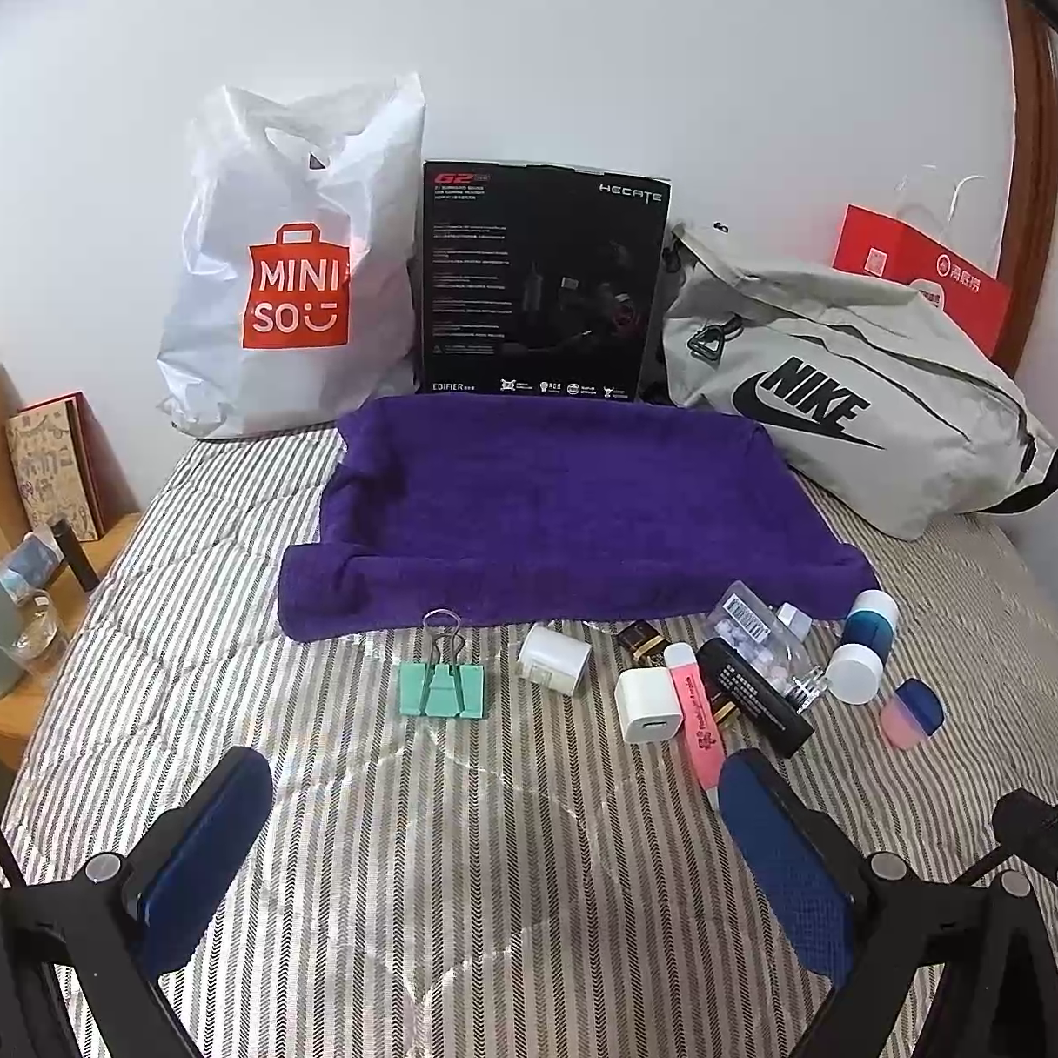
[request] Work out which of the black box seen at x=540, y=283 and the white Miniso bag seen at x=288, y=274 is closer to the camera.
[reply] The nearer one is the white Miniso bag.
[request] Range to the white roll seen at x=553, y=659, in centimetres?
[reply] 25.3 cm, roughly.
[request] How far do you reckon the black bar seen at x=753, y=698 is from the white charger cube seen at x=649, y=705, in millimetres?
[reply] Close to 65 mm.
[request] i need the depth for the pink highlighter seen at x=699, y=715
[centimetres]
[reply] It's 24.0 cm away.
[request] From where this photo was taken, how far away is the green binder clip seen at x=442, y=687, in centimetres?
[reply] I'd estimate 25.4 cm.
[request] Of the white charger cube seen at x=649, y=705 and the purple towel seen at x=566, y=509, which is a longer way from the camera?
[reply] The farther one is the purple towel.
